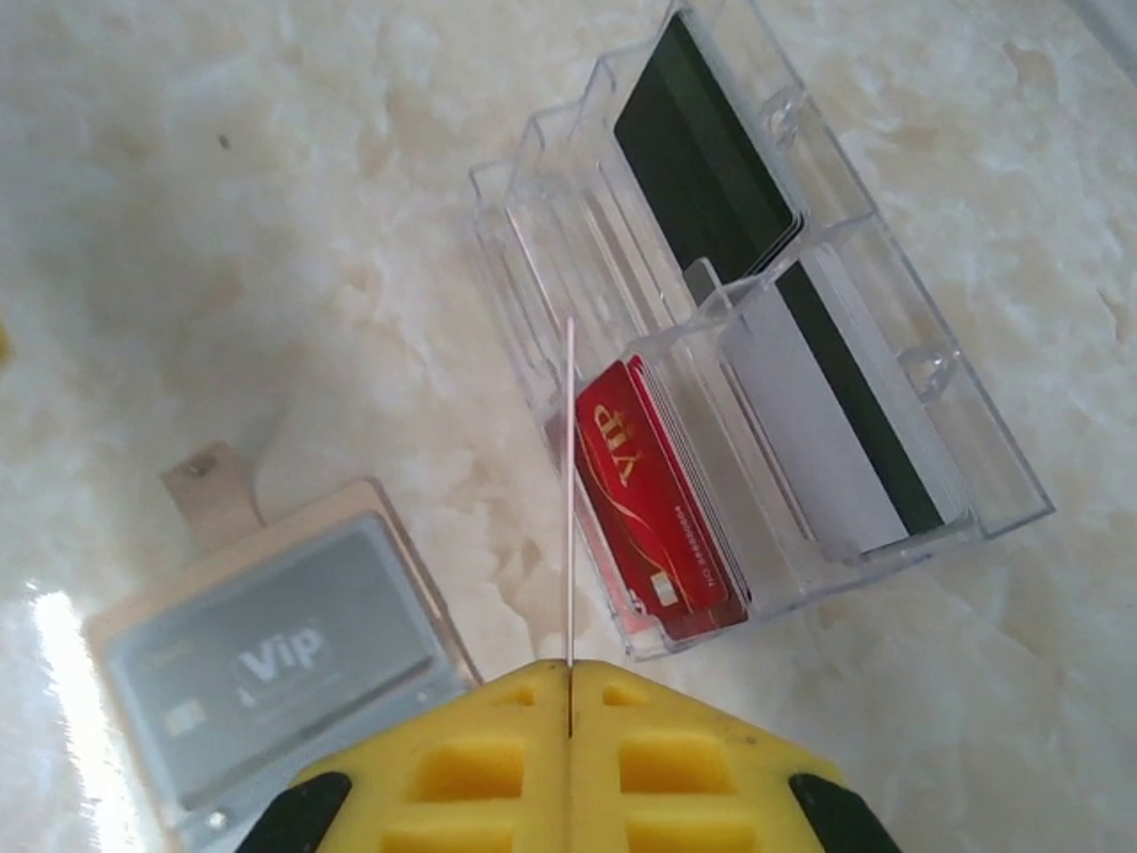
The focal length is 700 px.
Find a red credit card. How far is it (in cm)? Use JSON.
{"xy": [633, 478], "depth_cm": 23.7}
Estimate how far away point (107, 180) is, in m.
0.28
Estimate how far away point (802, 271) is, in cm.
20.7
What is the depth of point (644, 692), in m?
0.08
